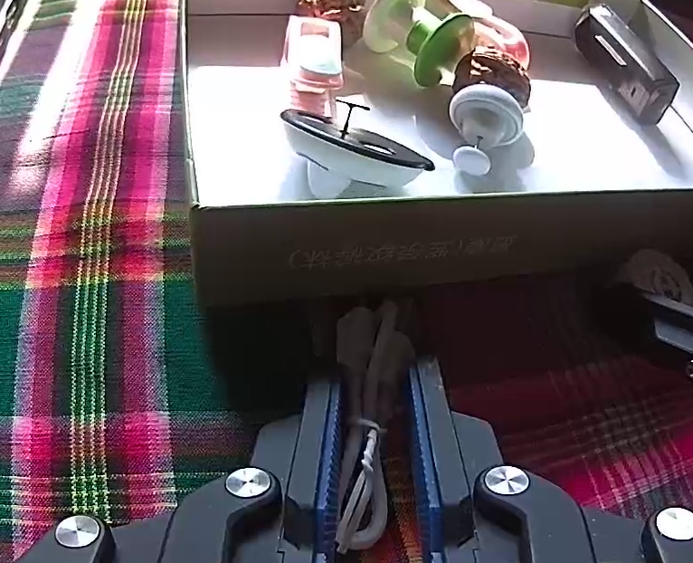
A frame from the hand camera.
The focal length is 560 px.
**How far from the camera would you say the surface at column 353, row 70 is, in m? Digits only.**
0.207

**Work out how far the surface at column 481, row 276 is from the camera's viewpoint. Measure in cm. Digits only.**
15.4

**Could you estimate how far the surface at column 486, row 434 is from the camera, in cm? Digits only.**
9.5

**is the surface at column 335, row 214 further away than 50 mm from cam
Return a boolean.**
true

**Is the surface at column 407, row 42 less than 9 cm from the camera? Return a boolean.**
false

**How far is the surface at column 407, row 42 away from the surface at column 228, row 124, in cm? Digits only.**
7.8

